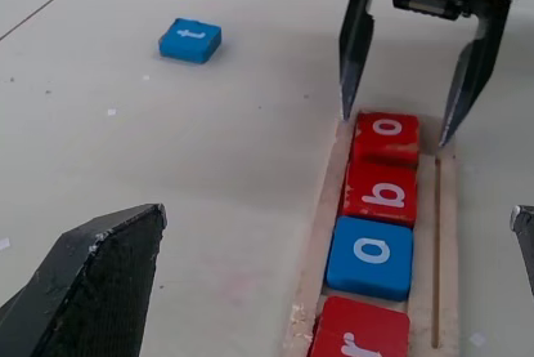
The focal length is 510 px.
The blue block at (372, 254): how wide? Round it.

3 centimetres

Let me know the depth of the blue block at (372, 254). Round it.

20 centimetres

